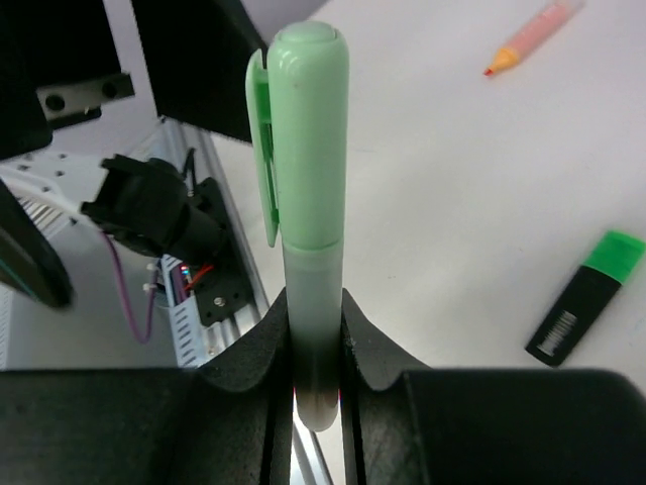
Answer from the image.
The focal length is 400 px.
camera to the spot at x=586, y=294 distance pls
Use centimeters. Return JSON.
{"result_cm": 26.6}
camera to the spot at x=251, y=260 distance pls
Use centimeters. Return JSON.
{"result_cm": 44.7}
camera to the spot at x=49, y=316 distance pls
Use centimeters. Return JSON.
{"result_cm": 60.6}
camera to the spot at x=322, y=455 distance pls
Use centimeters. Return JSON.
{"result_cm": 32.6}
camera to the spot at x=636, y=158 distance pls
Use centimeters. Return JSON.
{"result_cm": 29.6}
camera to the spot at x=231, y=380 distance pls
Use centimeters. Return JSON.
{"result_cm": 7.1}
